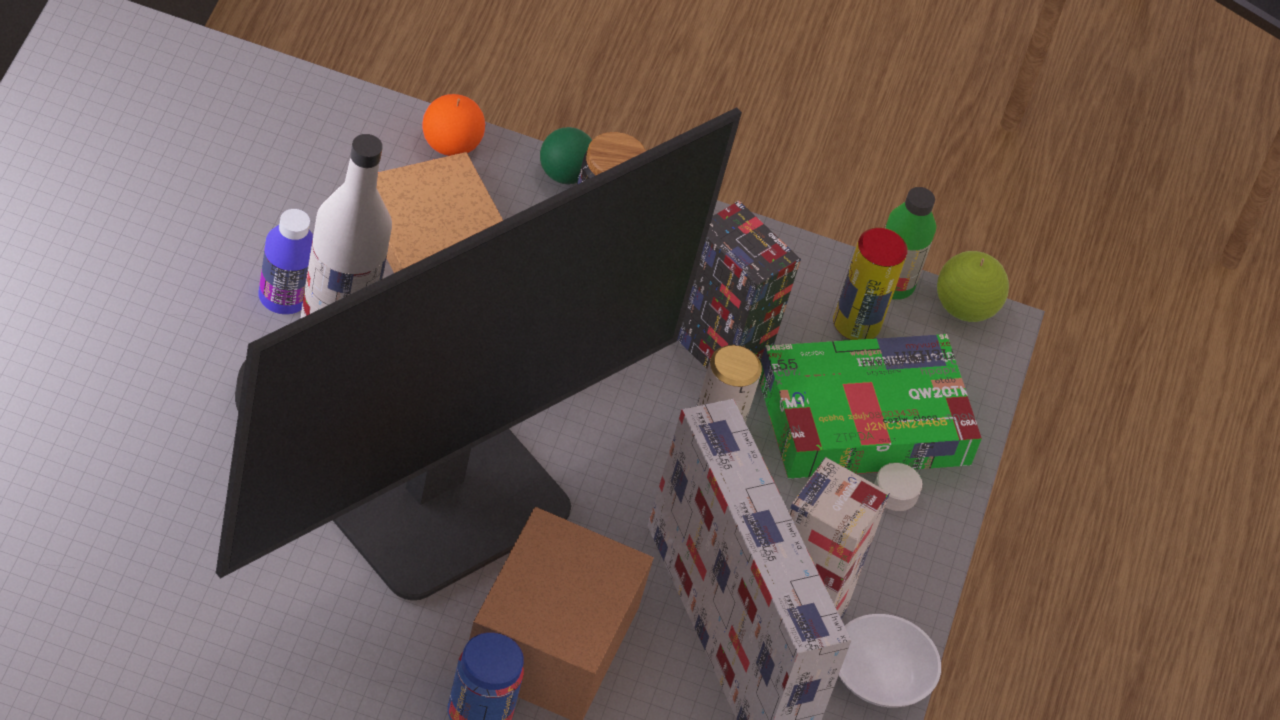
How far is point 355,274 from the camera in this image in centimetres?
371.1

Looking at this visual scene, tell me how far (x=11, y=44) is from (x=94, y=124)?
0.79 meters

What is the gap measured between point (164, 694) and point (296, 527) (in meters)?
0.20

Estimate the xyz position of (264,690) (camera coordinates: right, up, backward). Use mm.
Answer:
(-361, -317, -3563)

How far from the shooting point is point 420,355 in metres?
3.47

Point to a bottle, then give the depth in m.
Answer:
[349, 232], 3.672 m

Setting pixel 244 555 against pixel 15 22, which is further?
pixel 15 22

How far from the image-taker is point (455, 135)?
398.9 cm

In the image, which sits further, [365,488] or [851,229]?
[851,229]

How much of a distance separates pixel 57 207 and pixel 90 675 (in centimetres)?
58.8

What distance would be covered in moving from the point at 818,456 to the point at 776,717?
36.7 centimetres

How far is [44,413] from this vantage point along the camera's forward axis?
3724mm

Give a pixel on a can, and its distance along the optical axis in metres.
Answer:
(870, 284), 3.890 metres

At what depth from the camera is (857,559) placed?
3.61 metres

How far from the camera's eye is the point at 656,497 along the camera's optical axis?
3724 millimetres

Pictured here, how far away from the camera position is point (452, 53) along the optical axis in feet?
17.47

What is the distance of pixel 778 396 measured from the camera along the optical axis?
3.85 meters

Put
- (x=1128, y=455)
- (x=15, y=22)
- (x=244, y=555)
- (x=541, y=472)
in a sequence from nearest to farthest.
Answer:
(x=244, y=555) → (x=541, y=472) → (x=15, y=22) → (x=1128, y=455)

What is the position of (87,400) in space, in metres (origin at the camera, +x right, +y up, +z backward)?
(-0.557, -0.041, -3.743)
